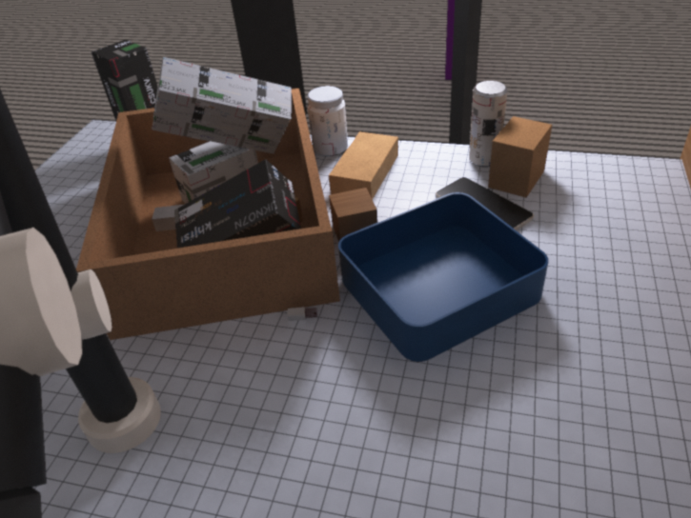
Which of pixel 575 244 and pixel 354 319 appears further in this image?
pixel 575 244

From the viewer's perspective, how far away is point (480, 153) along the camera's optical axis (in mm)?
997

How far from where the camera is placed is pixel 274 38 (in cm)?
262.7

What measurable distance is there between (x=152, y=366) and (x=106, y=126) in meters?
0.677

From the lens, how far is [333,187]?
3.202 ft

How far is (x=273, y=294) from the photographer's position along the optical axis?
0.774 meters

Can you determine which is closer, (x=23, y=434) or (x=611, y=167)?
(x=23, y=434)

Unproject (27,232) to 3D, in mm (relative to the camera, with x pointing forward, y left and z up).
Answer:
(246, 129, 11)

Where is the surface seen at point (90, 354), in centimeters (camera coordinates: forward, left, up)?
(57.7, 24.2, -9.1)

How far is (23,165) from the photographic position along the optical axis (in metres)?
0.494

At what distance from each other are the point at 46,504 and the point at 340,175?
592 millimetres

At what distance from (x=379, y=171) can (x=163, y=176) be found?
1.262 ft

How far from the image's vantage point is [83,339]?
1.851 ft

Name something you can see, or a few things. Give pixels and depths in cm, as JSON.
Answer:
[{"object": "plug", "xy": [301, 313], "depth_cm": 77.3}, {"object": "box", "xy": [220, 107], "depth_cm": 85.8}, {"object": "can", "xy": [486, 120], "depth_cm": 95.5}]

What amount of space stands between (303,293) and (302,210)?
0.213 metres

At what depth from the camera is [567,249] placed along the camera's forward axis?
843 millimetres

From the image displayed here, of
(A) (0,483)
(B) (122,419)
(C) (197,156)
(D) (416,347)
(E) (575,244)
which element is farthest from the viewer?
(C) (197,156)

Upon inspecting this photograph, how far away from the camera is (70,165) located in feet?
3.679
